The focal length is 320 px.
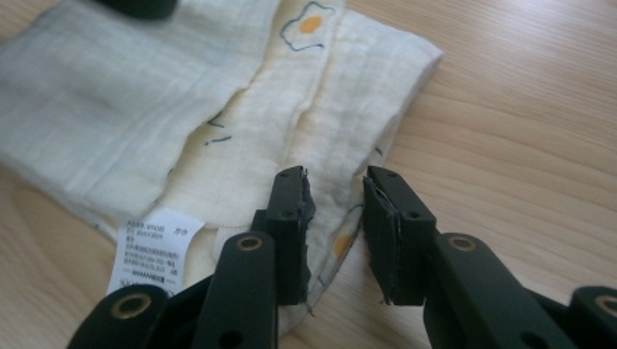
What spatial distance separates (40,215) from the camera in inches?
4.83

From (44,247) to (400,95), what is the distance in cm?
13.9

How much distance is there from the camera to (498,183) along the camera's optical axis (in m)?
0.117

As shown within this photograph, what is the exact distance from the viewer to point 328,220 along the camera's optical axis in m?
0.095

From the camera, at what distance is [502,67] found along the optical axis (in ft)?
0.469

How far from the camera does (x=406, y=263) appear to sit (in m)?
0.071

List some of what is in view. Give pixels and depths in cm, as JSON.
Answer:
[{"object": "cloth", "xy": [320, 131], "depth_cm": 10.6}]

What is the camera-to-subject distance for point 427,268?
0.232 feet

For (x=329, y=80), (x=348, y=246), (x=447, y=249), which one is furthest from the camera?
(x=329, y=80)

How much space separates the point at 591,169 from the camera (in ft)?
0.385

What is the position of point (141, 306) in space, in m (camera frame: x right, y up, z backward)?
(-0.029, -0.023, -0.054)

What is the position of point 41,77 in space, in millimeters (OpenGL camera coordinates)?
(-97, 35, -114)

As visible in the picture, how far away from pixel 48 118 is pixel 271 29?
0.087 m

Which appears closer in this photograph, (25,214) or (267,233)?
(267,233)

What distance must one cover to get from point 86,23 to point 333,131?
0.116m

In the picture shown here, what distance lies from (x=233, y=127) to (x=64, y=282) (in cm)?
8.1

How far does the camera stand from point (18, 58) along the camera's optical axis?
116 millimetres

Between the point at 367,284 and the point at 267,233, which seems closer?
the point at 267,233
